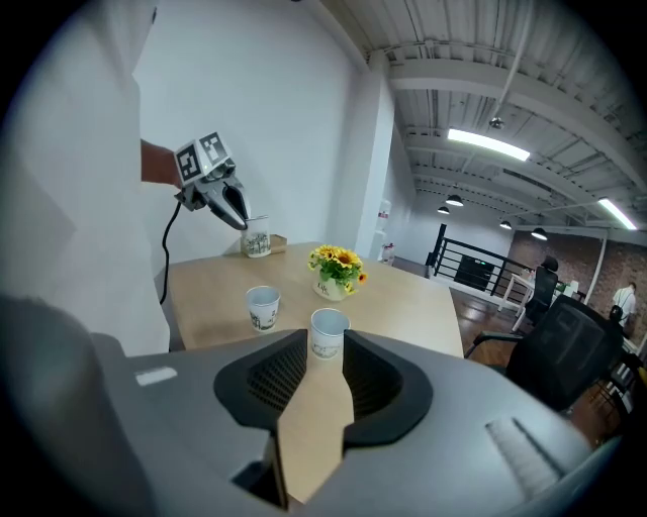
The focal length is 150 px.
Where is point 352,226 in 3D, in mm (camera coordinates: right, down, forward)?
(254, -271, 1393)

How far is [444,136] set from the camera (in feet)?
6.556

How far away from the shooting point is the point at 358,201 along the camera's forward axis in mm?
1315

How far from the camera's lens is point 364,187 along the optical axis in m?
1.262

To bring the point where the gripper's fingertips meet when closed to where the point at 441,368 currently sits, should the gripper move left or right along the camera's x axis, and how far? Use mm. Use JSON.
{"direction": "right", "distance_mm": 60}

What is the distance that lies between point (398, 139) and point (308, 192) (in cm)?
269.1

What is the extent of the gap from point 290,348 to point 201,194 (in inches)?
11.45

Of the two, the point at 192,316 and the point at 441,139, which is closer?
the point at 192,316

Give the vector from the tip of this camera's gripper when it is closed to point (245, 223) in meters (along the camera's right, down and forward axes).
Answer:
(-0.155, -0.119, 0.180)

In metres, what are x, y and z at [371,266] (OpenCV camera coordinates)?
(0.274, 0.061, 0.875)

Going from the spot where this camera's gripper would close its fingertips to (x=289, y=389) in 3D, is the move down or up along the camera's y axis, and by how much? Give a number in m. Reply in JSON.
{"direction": "down", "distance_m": 0.039}

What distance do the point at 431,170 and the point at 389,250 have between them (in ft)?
9.939

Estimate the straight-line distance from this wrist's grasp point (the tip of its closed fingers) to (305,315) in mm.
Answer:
322

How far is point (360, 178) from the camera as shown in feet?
4.129

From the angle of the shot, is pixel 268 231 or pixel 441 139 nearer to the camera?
pixel 268 231

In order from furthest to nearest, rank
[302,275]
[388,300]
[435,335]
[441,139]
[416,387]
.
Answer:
[441,139] > [302,275] > [388,300] > [435,335] > [416,387]

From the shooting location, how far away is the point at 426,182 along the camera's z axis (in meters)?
4.474

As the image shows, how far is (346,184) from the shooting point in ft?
4.366

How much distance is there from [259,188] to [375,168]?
107.7cm

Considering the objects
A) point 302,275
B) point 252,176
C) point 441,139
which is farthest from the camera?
point 441,139

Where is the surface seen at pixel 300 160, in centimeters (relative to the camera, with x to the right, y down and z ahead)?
(-16.1, -63.8, 91.3)

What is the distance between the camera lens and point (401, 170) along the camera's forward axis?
3067 mm

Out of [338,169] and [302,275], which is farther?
[338,169]

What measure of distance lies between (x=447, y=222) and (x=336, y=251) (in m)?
5.999

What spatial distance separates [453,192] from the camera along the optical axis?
4066 millimetres

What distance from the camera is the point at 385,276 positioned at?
76.5cm

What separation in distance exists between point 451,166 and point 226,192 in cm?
495.5
